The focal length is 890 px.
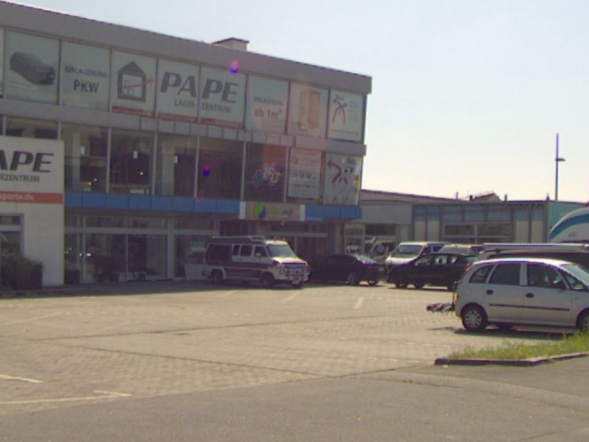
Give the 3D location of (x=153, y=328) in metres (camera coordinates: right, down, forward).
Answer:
(-3.39, 2.45, 20.97)

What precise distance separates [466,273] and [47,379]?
11546 millimetres

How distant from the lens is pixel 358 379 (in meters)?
11.4

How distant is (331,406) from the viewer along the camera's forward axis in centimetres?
905

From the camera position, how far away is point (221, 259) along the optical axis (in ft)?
137

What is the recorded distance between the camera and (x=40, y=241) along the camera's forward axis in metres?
33.6

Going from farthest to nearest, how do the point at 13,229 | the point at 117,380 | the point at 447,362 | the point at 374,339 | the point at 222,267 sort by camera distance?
the point at 222,267 → the point at 13,229 → the point at 374,339 → the point at 447,362 → the point at 117,380

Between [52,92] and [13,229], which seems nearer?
[13,229]

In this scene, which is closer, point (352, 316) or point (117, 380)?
point (117, 380)

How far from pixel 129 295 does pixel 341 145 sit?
64.0 feet

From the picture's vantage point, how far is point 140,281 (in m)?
40.7

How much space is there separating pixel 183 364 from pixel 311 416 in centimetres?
545

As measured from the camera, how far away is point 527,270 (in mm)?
20066

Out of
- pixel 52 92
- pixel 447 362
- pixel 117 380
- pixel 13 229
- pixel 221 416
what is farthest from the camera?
pixel 52 92

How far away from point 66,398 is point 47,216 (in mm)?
24932

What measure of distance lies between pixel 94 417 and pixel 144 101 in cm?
3215

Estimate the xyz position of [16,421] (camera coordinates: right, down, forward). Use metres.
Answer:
(-2.50, 1.73, 7.69)

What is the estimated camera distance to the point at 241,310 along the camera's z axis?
2736cm

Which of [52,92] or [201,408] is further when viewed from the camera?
[52,92]

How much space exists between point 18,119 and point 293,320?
18480 millimetres

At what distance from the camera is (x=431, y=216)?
169 feet

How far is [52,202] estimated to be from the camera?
112 feet

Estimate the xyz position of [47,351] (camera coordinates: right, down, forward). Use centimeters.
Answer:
(-449, 226, 1566)
